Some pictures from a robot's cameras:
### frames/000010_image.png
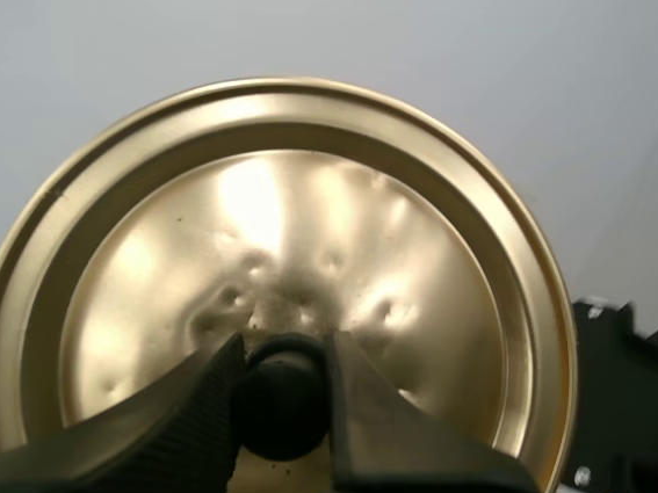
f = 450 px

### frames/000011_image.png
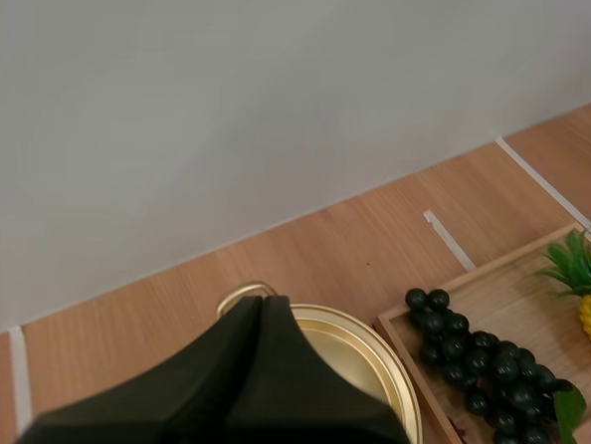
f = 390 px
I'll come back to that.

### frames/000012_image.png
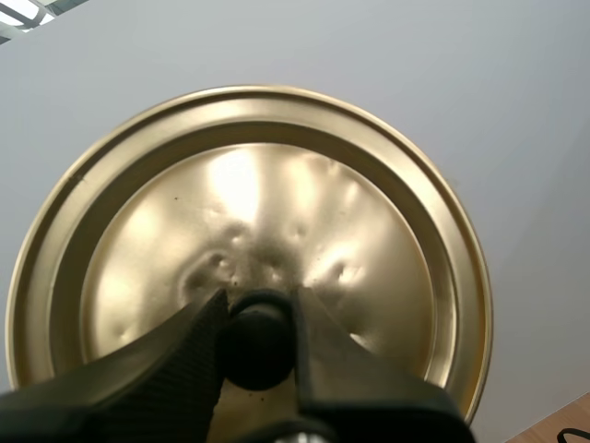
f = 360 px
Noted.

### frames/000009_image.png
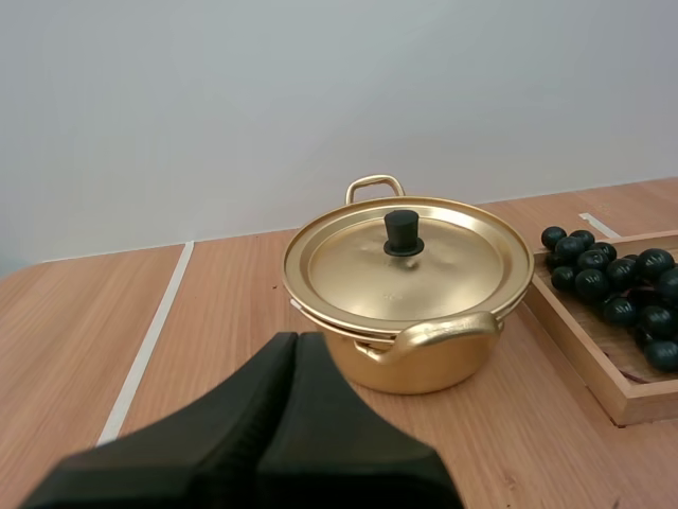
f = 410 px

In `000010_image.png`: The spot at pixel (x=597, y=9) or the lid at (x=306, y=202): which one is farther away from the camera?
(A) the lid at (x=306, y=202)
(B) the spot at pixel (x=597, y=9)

B

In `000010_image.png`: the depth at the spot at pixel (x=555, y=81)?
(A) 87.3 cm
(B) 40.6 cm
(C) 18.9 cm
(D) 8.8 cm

B

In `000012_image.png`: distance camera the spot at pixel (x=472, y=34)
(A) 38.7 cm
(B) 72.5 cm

A

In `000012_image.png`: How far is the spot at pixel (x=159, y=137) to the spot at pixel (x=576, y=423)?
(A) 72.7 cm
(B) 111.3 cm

A

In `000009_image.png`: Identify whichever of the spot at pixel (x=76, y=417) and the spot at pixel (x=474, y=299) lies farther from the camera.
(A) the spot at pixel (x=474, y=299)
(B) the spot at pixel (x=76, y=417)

B

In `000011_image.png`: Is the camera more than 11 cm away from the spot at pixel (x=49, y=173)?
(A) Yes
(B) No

A

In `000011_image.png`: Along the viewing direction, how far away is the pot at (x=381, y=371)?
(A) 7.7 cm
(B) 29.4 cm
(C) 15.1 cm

B

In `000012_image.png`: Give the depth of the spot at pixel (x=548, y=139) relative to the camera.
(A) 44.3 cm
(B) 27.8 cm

A

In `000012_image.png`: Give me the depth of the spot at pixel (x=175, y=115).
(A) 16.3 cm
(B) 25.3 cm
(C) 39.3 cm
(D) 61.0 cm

A

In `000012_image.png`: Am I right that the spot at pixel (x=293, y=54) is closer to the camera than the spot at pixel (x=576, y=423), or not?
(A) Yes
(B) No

A

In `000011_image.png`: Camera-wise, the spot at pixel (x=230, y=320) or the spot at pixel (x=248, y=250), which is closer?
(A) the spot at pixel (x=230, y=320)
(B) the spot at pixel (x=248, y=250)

A

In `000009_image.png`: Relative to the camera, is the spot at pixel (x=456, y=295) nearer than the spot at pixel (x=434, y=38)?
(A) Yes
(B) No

A

